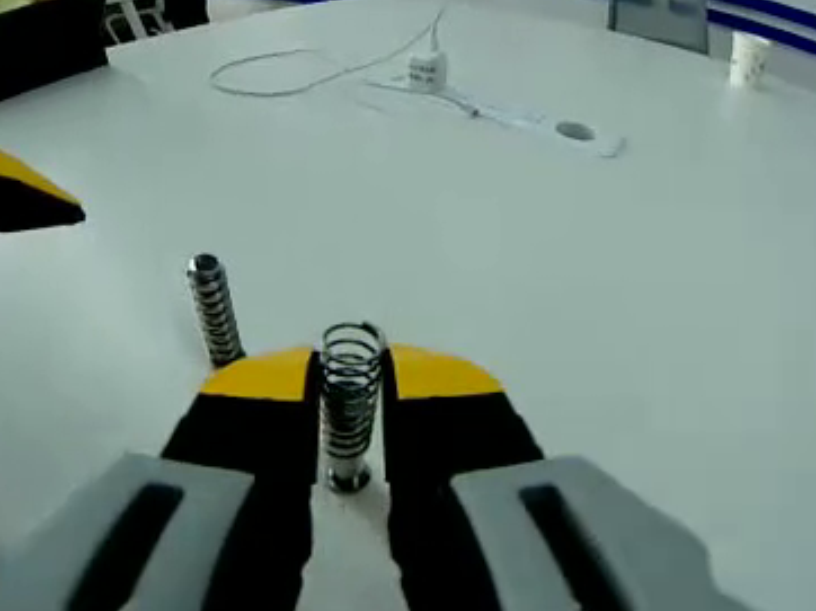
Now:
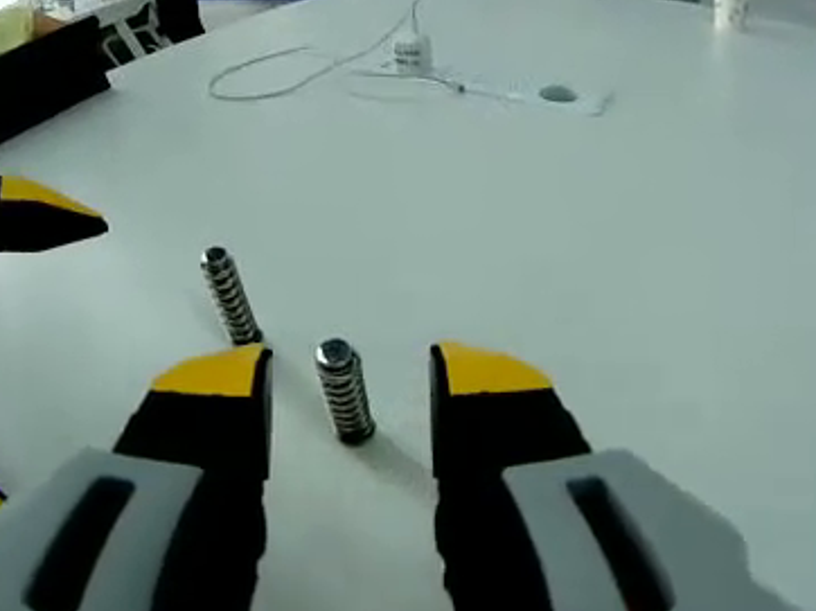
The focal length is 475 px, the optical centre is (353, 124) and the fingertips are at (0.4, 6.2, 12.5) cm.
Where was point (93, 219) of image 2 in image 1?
[70, 206]
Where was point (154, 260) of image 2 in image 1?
[135, 259]
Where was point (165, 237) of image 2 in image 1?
[149, 234]
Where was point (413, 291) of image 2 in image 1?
[400, 314]
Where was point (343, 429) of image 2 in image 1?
[337, 471]
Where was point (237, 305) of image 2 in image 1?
[223, 321]
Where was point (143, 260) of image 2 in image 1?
[122, 257]
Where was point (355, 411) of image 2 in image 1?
[356, 449]
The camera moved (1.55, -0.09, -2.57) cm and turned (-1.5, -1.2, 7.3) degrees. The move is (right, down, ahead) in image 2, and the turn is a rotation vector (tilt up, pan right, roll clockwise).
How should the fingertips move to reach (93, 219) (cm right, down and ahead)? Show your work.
Same point in image 1: (70, 206)
Lens distortion: too large to triangulate
Depth by eye ≈ 17.0 cm
Right of the camera ≈ -10.6 cm
Down from the camera ≈ 3.9 cm
From the fingertips = (right, down, depth) − fingertips = (-10.6, 3.9, 17.0) − (0.4, 6.2, 12.5) = (-11.0, -2.3, 4.5) cm
Would the fingertips close on that exact spot? no
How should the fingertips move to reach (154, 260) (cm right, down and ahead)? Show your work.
Same point in image 1: (135, 259)
Lens distortion: too large to triangulate
Depth by eye ≈ 28.3 cm
Right of the camera ≈ -13.0 cm
Down from the camera ≈ 8.9 cm
From the fingertips = (right, down, depth) − fingertips = (-13.0, 8.9, 28.3) − (0.4, 6.2, 12.5) = (-13.4, 2.7, 15.8) cm
Would the fingertips close on that exact spot? no
